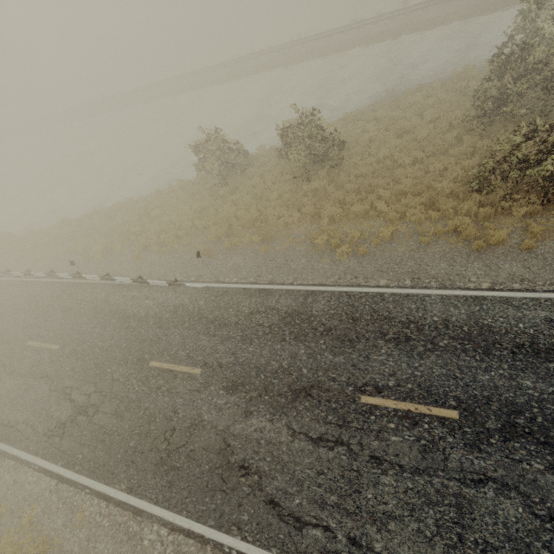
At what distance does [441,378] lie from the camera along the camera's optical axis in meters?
7.18

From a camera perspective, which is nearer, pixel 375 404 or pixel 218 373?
pixel 375 404

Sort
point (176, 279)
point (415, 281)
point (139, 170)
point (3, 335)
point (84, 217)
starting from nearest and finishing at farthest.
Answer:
point (415, 281)
point (176, 279)
point (3, 335)
point (84, 217)
point (139, 170)

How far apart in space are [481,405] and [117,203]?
2224cm

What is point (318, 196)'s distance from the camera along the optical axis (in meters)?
13.2

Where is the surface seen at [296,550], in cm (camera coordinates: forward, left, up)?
(607, -43, -599)

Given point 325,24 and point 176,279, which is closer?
point 176,279

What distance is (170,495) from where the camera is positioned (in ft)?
24.3

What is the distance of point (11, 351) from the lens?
12.7 metres

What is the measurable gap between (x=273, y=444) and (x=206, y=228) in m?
11.0

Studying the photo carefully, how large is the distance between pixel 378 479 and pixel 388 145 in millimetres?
14303

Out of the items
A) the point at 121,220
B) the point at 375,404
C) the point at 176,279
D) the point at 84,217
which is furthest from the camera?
the point at 84,217

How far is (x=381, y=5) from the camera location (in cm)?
3312

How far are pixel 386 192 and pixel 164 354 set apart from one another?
1162 cm

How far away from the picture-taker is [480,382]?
689cm

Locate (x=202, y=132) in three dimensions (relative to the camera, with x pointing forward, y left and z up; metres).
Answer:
(15.31, 4.09, 8.02)

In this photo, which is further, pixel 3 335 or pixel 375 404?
pixel 3 335

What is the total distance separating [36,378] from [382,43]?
3485 cm

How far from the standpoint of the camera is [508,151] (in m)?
9.44

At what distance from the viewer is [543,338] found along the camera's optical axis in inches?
280

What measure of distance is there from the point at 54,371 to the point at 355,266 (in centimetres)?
1275
